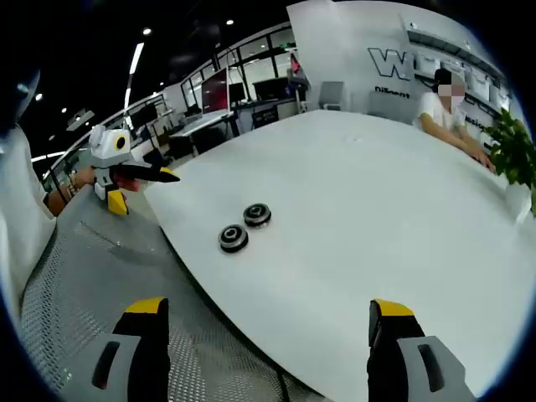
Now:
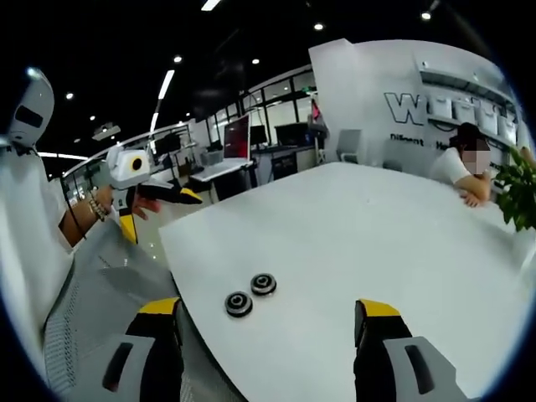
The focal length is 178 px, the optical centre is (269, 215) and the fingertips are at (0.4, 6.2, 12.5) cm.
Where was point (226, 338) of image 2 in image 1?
[222, 277]
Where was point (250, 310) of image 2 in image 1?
[246, 242]
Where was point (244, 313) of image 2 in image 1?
[239, 246]
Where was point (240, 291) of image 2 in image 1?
[234, 224]
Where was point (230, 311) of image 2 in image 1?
[224, 245]
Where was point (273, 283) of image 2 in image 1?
[267, 212]
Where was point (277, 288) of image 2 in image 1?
[272, 217]
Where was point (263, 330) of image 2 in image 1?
[261, 264]
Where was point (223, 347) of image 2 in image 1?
[220, 288]
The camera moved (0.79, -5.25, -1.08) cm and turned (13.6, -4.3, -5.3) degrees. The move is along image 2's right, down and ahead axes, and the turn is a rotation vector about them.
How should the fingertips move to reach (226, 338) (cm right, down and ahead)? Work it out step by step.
In image 1: (222, 277)
Lens distortion: too large to triangulate
Depth ≈ 20.1 cm
Right of the camera ≈ -6.1 cm
Down from the camera ≈ 17.5 cm
From the fingertips = (right, down, depth) − fingertips = (-6.1, 17.5, 20.1) − (0.4, 6.2, 12.5) = (-6.5, 11.3, 7.6) cm
Would the fingertips close on that exact spot? no
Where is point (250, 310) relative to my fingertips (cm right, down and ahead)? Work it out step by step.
In image 1: (246, 242)
Lens distortion: too large to triangulate
Depth ≈ 24.2 cm
Right of the camera ≈ -2.9 cm
Down from the camera ≈ 14.5 cm
From the fingertips = (right, down, depth) − fingertips = (-2.9, 14.5, 24.2) − (0.4, 6.2, 12.5) = (-3.3, 8.3, 11.7) cm
Would the fingertips close on that exact spot? no
